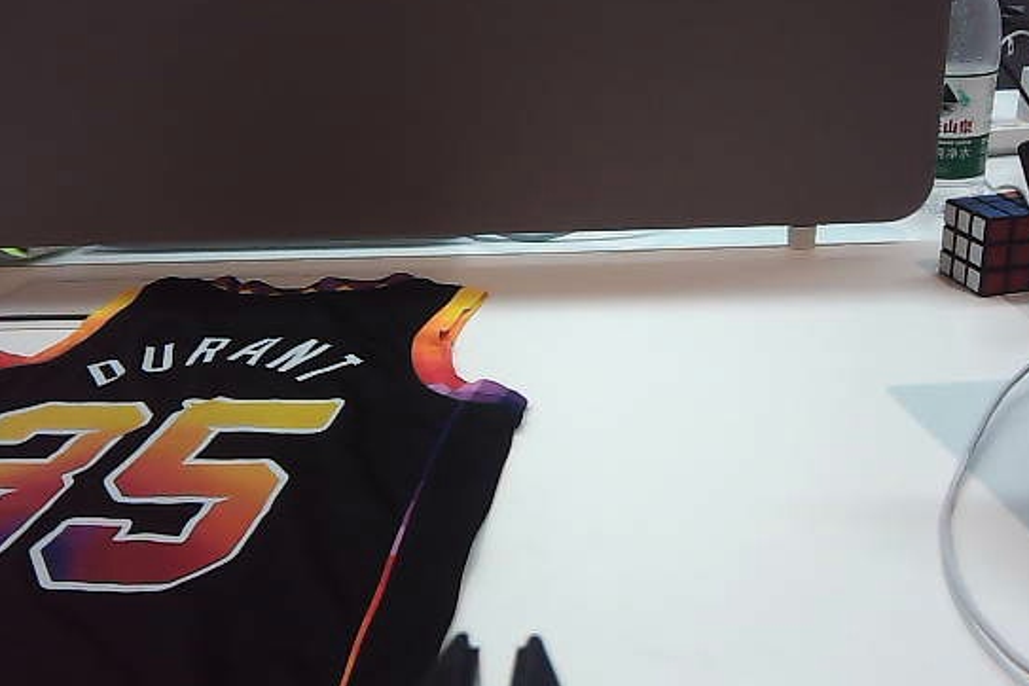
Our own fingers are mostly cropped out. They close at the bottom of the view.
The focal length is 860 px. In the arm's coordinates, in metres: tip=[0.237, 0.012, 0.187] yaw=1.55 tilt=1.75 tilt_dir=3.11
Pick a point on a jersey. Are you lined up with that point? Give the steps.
Jersey: pixel (228, 489)
Where the gripper would land, going straight down: below the picture
Offset right in the picture ≈ -0.183 m
Offset up in the picture ≈ 0.300 m
Picture right, in the arm's axes = (cos(yaw), sin(yaw)) = (cos(1.55), sin(1.55)) = (0.021, 1.000)
Picture up, in the arm's axes = (-sin(yaw), cos(yaw)) = (-1.000, 0.021)
Move = offset right × picture right + offset up × picture up = -0.183 × (0.021, 1.000) + 0.300 × (-1.000, 0.021) = (-0.304, -0.177) m
New position = tip + move = (0.237, 0.012) + (-0.304, -0.177) = (-0.067, -0.165) m
Distance to move = √((-0.304)² + (-0.177)²) = 0.352 m
Lined up (within 0.02 m)? 0.352 ≥ 0.02, so no
